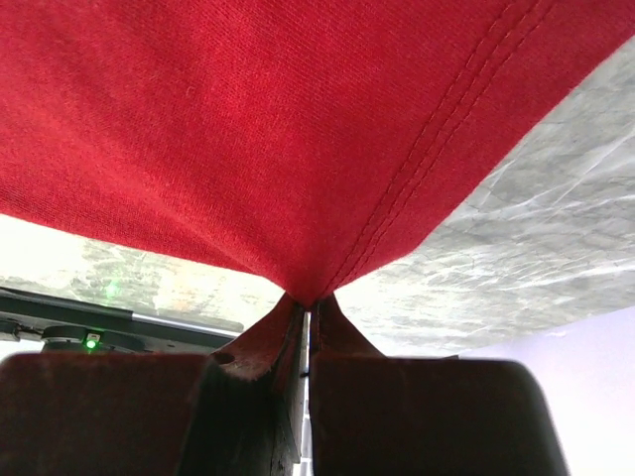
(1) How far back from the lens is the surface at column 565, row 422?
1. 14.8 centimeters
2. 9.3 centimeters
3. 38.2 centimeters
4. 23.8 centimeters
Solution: 4
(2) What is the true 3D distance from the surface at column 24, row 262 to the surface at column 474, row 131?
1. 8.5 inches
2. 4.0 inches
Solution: 1
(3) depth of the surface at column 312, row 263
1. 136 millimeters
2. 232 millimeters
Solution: 1
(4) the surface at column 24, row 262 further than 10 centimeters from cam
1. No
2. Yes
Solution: 2
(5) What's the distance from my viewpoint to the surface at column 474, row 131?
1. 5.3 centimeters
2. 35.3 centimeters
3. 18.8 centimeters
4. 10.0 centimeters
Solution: 4
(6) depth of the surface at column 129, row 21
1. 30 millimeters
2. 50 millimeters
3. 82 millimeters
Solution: 3
